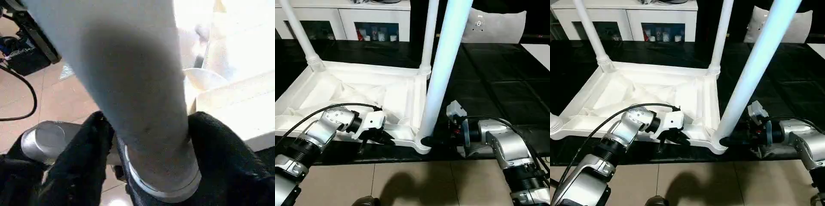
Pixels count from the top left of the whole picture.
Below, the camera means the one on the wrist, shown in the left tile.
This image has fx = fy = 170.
<question>How far does the spot at pixel [125, 31] lie from the point of view of this shot? A rough figure will do.</question>
<answer>approx. 48 mm</answer>
<question>Work out how far the spot at pixel [130, 20] is from the camera's viewpoint. A rough figure will do.</question>
<answer>approx. 47 mm</answer>
<question>distance from camera to the spot at pixel [120, 31]? A rough figure will do.</question>
<answer>approx. 48 mm</answer>
<question>Camera distance of the spot at pixel [93, 23]? A rough figure will do.</question>
<answer>approx. 47 mm</answer>
